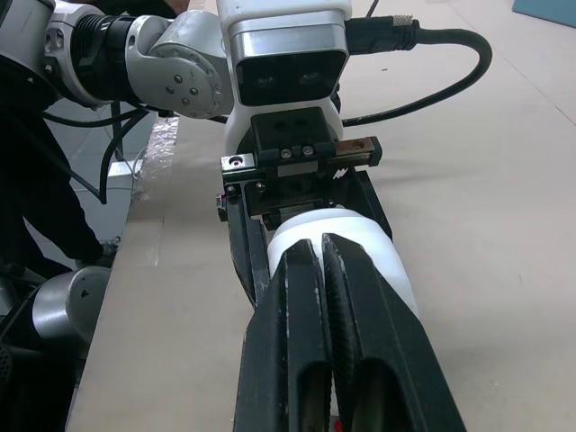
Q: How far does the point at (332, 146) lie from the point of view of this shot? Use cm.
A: 15.3
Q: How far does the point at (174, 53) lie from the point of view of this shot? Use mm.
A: 209
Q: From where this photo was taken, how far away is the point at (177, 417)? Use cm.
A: 17.2
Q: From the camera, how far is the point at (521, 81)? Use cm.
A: 34.6
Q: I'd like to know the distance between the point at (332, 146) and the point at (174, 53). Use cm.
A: 12.3
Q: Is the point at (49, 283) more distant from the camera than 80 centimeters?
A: no
